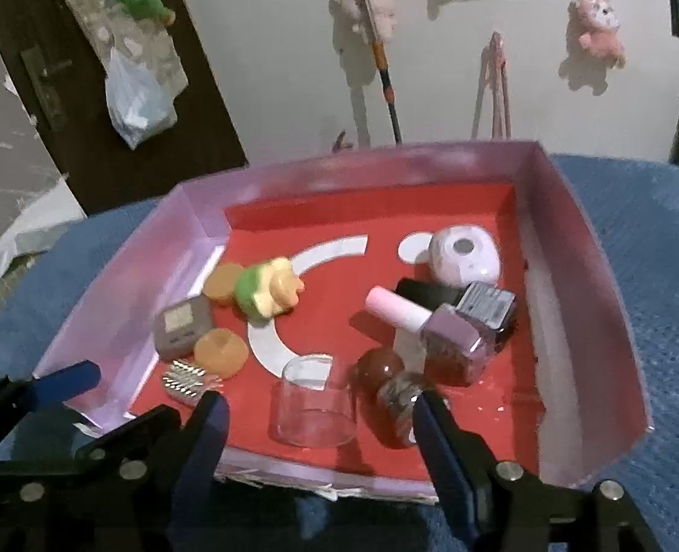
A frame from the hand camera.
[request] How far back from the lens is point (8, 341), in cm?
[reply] 34.8
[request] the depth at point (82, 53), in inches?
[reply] 28.9
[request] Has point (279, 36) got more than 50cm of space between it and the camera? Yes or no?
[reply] Yes
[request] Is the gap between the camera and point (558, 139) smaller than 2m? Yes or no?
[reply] Yes
